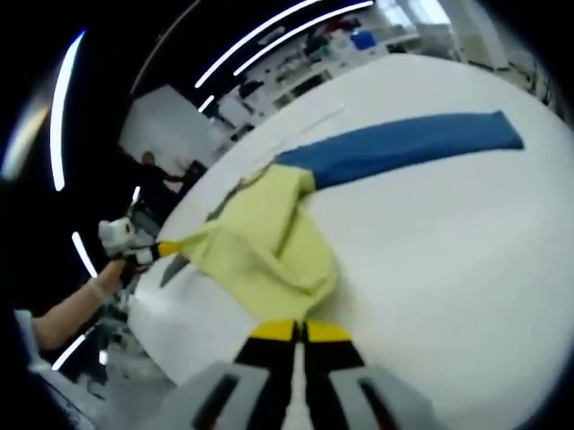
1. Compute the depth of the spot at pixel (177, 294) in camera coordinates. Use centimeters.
About 38.0 centimeters.
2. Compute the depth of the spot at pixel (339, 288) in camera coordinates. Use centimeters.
About 15.1 centimeters.
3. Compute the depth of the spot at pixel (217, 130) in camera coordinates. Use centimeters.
About 221.7 centimeters.
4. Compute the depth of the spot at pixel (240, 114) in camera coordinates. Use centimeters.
About 206.4 centimeters.
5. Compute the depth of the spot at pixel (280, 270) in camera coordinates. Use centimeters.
About 16.2 centimeters.
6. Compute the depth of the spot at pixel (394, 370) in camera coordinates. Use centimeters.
About 8.6 centimeters.
